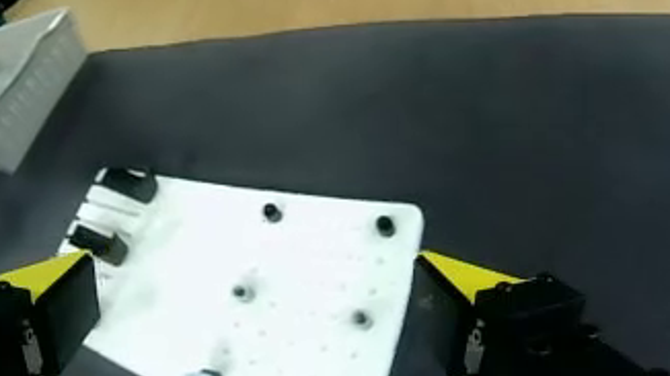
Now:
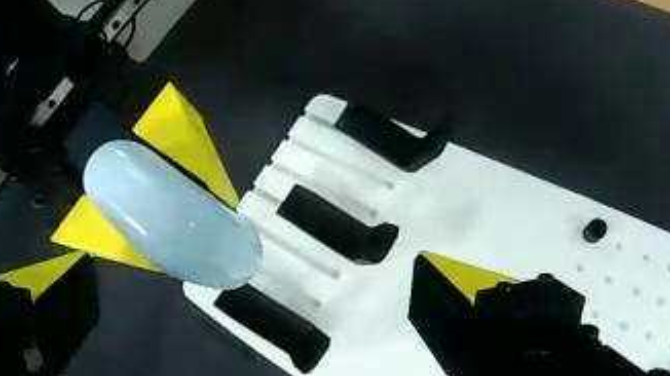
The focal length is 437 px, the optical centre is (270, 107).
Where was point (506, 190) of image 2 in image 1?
[209, 201]
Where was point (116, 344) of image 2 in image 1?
hidden
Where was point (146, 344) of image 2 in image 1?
hidden
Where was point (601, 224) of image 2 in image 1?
[273, 208]
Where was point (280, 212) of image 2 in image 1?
[69, 244]
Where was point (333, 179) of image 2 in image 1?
[108, 219]
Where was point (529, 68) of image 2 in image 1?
[239, 112]
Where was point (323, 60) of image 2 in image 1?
[111, 146]
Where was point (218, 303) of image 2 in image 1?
hidden
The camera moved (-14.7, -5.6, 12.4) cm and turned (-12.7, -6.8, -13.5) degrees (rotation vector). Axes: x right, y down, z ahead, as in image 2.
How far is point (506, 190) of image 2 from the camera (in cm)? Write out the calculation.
In image 1: (209, 201)
Lens distortion: too large to triangulate
Depth ≈ 21.6 cm
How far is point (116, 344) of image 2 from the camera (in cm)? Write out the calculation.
In image 1: hidden, so can't triangulate
Depth ≈ 24.3 cm
